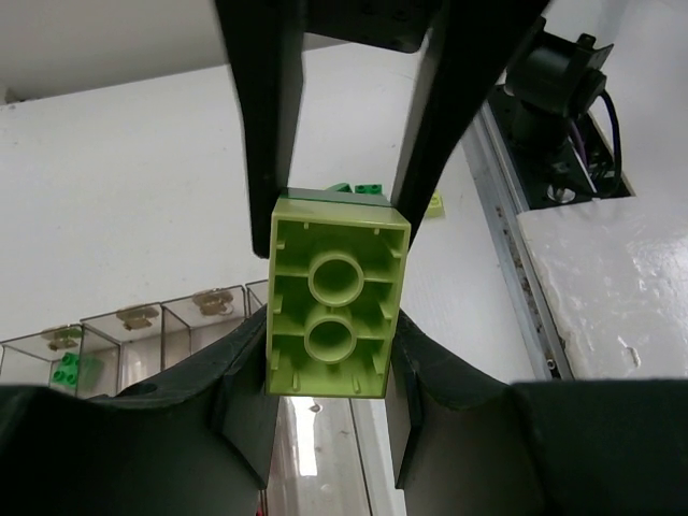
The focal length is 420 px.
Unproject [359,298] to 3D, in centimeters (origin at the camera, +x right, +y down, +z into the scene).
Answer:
(0.3, 0.9, 10.8)

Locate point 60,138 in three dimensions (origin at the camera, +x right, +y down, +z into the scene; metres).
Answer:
(-0.423, -0.186, 0.614)

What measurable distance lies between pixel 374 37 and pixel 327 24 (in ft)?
0.053

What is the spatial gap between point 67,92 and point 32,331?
1.525 feet

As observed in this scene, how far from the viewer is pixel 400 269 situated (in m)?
0.100

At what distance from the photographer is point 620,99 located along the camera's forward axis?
0.529 meters

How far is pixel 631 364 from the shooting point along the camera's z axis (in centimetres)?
38.3

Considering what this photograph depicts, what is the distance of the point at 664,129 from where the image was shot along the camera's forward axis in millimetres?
500

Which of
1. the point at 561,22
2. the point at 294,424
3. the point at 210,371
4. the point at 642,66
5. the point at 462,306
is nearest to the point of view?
the point at 210,371

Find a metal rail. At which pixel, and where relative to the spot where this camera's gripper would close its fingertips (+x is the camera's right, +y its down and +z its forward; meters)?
(516, 270), offset (0.183, -0.010, 0.290)

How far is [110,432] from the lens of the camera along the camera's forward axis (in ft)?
0.150

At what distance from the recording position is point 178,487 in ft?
0.204

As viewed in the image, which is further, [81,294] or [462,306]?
[81,294]

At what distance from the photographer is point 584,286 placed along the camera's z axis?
0.422 metres

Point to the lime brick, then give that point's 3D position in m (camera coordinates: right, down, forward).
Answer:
(339, 306), at (-0.002, 0.011, 0.107)

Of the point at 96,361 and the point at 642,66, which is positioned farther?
the point at 642,66

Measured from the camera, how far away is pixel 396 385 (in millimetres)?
93

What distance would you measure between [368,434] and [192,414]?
35.0cm

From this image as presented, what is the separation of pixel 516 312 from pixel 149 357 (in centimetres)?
38.1
